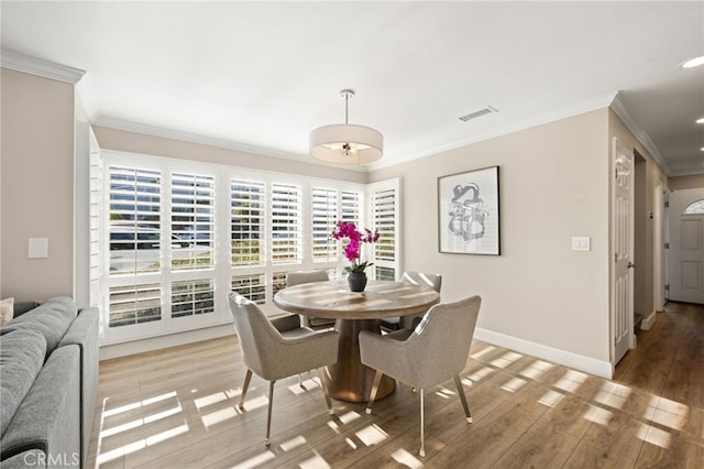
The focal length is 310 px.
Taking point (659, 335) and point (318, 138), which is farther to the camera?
point (659, 335)

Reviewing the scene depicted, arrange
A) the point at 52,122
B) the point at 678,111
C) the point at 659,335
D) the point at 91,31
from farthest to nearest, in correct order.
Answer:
the point at 659,335 > the point at 678,111 > the point at 52,122 > the point at 91,31

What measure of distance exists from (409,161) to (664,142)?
320cm

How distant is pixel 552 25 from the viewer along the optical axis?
180 cm

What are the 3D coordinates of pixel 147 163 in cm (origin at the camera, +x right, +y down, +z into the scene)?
(-221, -77, 337)

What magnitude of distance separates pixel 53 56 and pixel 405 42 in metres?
2.37

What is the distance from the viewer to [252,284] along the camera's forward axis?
405 centimetres

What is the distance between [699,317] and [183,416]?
21.9ft

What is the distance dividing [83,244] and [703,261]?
8477 millimetres

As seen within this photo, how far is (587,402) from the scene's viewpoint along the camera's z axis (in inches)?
90.8

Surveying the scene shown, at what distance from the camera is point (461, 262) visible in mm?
3900

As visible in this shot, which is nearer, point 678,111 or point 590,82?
point 590,82

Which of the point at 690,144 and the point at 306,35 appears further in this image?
the point at 690,144

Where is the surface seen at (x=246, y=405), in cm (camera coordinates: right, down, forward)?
(-78, 127, 230)

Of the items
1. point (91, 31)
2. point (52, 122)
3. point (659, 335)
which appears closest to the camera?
point (91, 31)

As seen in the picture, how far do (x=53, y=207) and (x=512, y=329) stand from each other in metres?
4.25

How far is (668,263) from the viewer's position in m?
5.56

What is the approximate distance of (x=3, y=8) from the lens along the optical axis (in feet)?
5.50

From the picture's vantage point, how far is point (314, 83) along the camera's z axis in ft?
8.05

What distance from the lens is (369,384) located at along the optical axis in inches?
92.0

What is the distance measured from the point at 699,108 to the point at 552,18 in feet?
7.86

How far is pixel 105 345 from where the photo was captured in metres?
3.12

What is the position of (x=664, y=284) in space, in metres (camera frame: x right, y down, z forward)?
(5.54, 0.89, 5.50)
